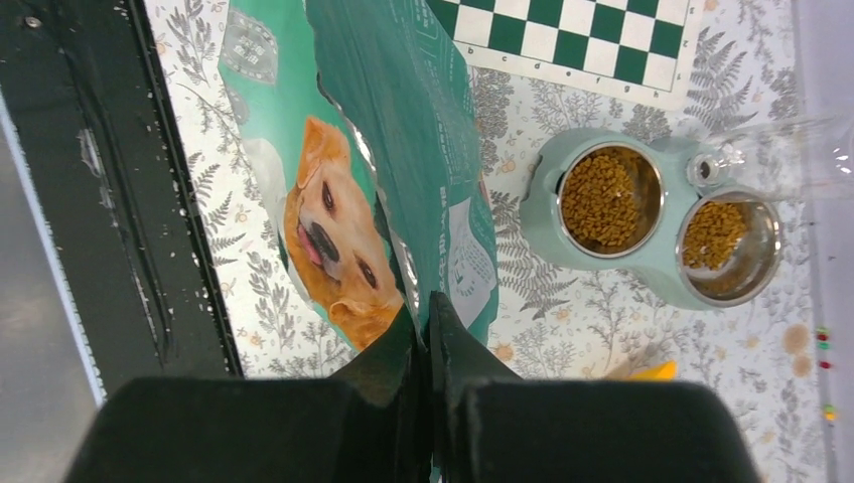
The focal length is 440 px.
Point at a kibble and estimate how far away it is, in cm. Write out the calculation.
Pixel: (597, 201)
Edge pixels: (596, 249), (603, 147)
Size in pixels = √((603 - 596)² + (249 - 147)²) = 102 px
True size ≈ 10.8 cm
Depth = focal length · true size / size in pixels = 440 · 10.8 / 102 = 46.6 cm
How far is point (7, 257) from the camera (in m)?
0.404
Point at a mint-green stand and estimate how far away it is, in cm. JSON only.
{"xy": [651, 262], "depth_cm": 46.1}
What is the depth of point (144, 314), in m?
0.430
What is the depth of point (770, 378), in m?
0.569
